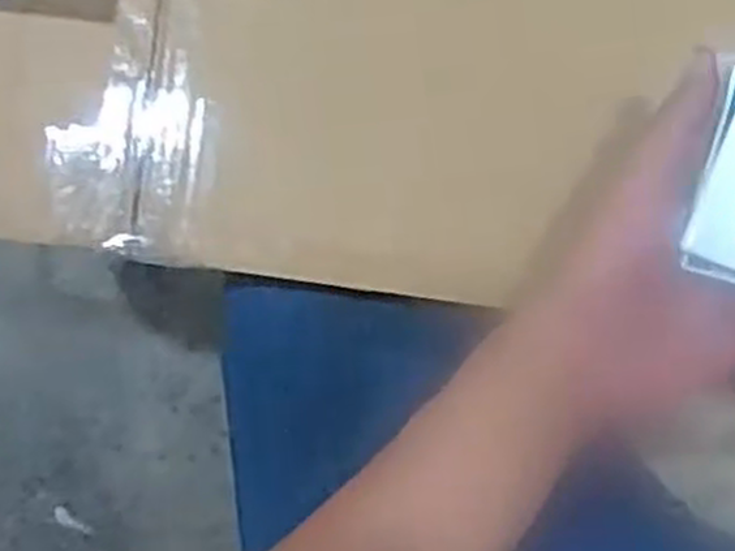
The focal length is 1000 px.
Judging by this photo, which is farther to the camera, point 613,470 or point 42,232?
point 42,232

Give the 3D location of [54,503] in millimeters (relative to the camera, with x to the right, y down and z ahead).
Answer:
(-423, 311, 1381)

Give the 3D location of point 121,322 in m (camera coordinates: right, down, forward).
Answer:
(-0.323, 0.064, 1.351)

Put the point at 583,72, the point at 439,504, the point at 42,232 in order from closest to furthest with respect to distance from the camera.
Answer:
the point at 439,504
the point at 583,72
the point at 42,232

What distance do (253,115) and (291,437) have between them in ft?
0.544

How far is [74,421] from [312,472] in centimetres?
94.4

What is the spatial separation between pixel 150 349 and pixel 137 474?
6.64 inches

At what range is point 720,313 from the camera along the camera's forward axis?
0.413 meters

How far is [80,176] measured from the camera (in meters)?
0.540

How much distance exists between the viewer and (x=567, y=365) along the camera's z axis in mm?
411

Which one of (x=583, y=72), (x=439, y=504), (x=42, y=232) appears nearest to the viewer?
(x=439, y=504)

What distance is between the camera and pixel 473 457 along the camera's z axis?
40.3 centimetres

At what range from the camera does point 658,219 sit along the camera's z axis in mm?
406

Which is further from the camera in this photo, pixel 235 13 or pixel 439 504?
pixel 235 13

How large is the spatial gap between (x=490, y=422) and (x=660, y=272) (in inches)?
3.72

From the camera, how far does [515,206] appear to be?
0.498m

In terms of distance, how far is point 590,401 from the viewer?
0.413 m

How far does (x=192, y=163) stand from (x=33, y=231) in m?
0.093

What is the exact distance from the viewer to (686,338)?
41.5 cm

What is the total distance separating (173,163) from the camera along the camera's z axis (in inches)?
20.89

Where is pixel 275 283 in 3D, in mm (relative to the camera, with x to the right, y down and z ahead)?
(-47, 4, 522)

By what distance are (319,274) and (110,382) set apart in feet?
2.988
